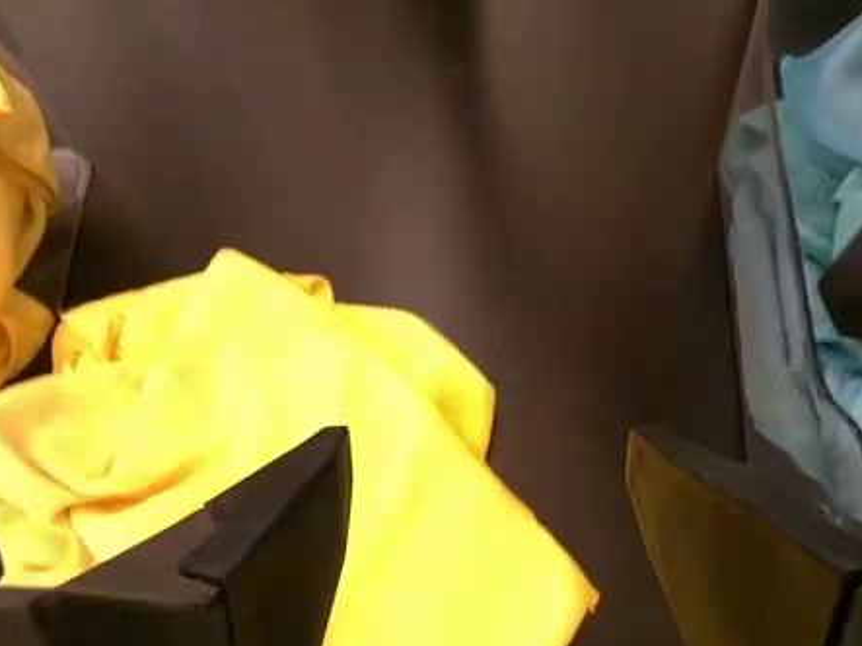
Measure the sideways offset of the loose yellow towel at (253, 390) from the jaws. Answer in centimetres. 8.1 left
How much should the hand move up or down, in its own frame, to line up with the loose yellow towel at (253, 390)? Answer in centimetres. 4.2 down
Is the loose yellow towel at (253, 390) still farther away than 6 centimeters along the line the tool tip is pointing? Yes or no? yes
